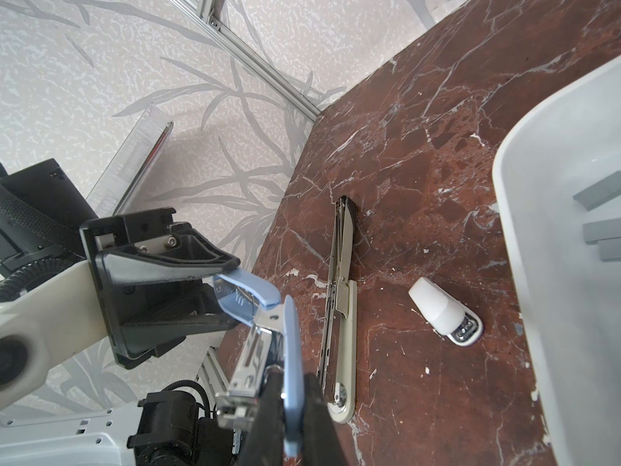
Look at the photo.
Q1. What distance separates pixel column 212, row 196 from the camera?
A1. From the lens, pixel column 212, row 196 is about 27.8 inches away.

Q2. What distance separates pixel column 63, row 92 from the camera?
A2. From the lens, pixel column 63, row 92 is about 21.2 inches away.

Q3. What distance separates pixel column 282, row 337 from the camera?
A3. From the lens, pixel column 282, row 337 is about 3.9 inches away.

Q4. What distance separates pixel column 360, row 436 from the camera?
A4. From the lens, pixel column 360, row 436 is about 10.3 inches away.

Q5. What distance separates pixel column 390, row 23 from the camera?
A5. From the lens, pixel column 390, row 23 is about 22.0 inches away.

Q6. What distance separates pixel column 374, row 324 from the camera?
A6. From the lens, pixel column 374, row 324 is about 12.2 inches away.

